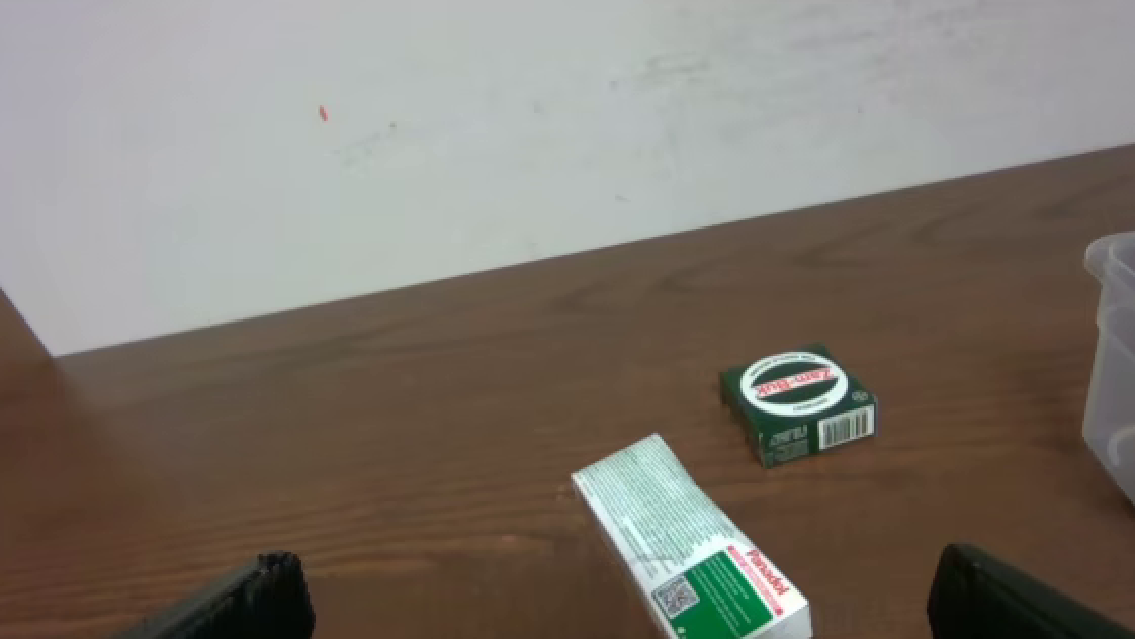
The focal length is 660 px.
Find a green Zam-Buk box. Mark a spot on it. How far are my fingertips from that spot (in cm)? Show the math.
Where the fingertips would meet: at (596, 581), depth ≈ 9.5 cm
Green Zam-Buk box: at (804, 407), depth ≈ 33.5 cm
Forward = object depth - fingertip depth = 33.5 - 9.5 = 24.0 cm
Right of the fingertips ≈ 10.3 cm
Down from the fingertips ≈ -0.4 cm
Straight-line distance = √(forward² + right² + down²) = √(24.0² + 10.3² + (-0.4)²) = 26.1 cm
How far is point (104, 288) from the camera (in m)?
0.617
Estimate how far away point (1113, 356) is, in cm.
26.5
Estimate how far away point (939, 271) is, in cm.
46.5
